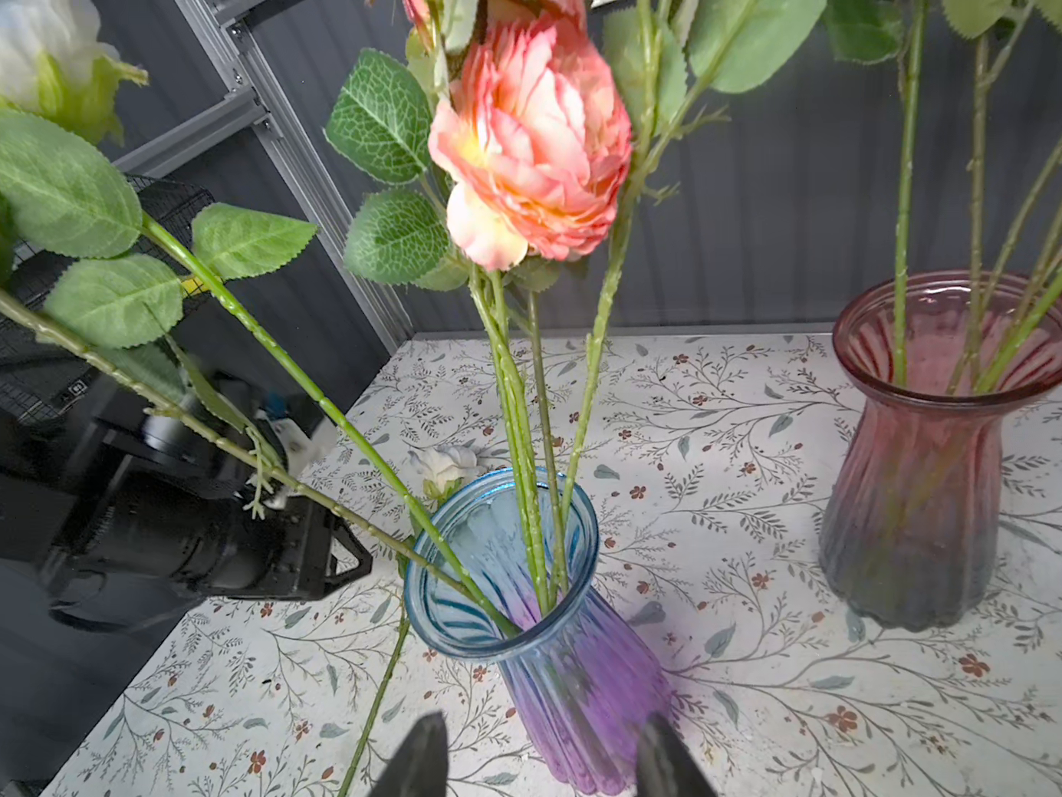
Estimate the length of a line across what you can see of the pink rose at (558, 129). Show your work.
Physical size ≈ 6.4 cm
Edge pixels: (433, 158), (626, 114)
Apparent size = √((626 − 433)² + (158 − 114)²) = 198 px
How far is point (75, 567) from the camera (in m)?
0.261
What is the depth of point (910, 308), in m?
0.283
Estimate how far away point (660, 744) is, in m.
0.083
